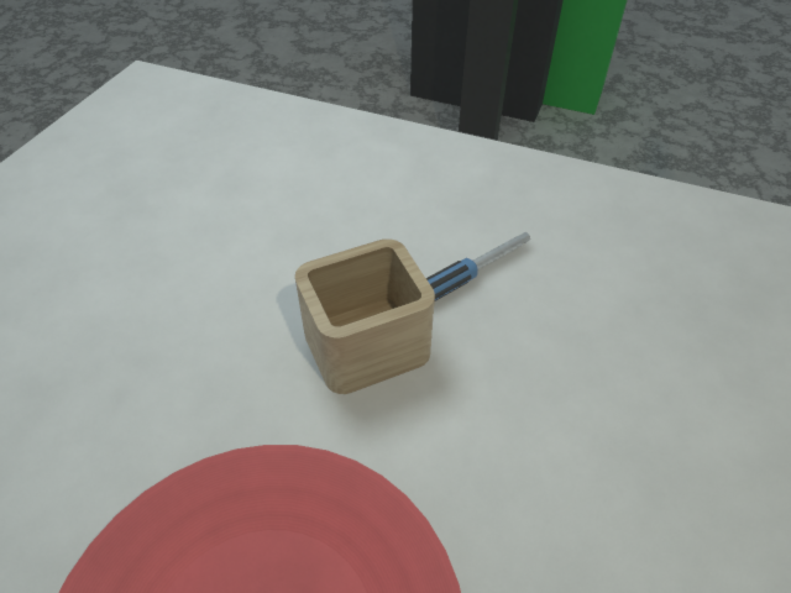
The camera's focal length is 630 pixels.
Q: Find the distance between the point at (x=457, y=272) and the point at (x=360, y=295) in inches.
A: 3.2 in
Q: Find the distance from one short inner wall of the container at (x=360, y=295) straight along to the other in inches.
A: 2.5 in
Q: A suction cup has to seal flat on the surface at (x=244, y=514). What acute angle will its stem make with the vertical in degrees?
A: 20°
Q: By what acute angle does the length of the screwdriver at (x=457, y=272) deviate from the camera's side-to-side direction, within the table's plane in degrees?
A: 36°
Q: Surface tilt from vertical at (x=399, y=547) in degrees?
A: 66°
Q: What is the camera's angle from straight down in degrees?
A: 41°
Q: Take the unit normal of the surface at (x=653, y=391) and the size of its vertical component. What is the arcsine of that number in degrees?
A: 90°
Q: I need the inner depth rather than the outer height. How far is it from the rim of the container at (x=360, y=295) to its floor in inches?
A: 2.2 in
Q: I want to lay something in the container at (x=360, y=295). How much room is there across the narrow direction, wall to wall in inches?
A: 2.1 in
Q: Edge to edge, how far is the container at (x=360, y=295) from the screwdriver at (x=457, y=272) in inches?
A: 0.2 in
